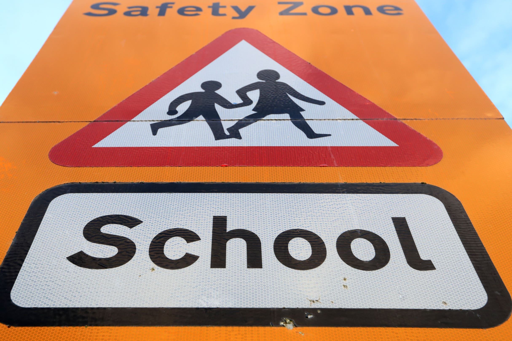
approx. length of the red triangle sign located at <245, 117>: 58 cm.
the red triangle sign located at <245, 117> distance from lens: 61 cm.
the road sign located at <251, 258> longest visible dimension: 58 cm.
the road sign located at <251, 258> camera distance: 46 cm.
